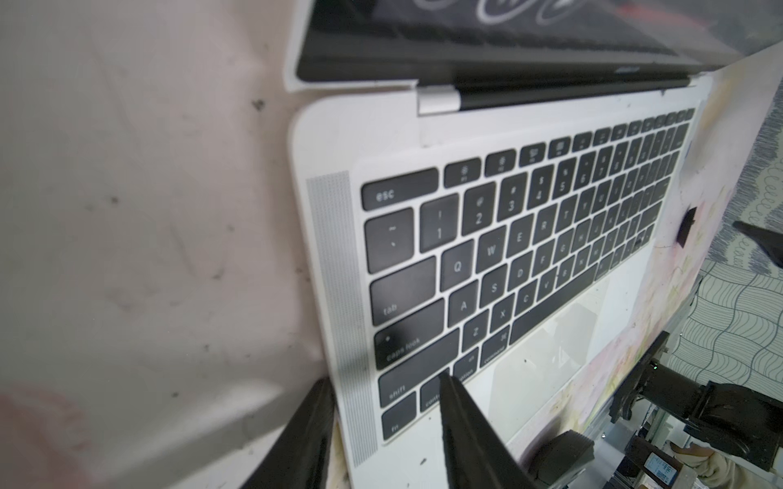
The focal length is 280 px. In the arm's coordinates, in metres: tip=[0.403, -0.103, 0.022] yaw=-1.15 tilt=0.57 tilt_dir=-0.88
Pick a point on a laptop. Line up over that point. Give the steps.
Laptop: at (487, 155)
Spot straight below the gripper: (386, 393)
Gap right in the image ≈ 0.036 m
Gap up in the image ≈ 0.074 m
Image right, in the arm's axes = (cos(yaw), sin(yaw)) = (cos(-1.15), sin(-1.15)) = (0.408, -0.913)
Image up, in the arm's axes = (-sin(yaw), cos(yaw)) = (0.913, 0.408)
Move = gap right * image right + gap up * image up = 0.036 * (0.408, -0.913) + 0.074 * (0.913, 0.408) = (0.082, -0.003) m
New position = tip + move = (0.403, -0.103) + (0.082, -0.003) = (0.485, -0.106) m
Length of the move = sqrt(0.082^2 + (-0.003)^2) = 0.082 m
Lined up before moving (within 0.02 m)? 0.082 >= 0.02, so no
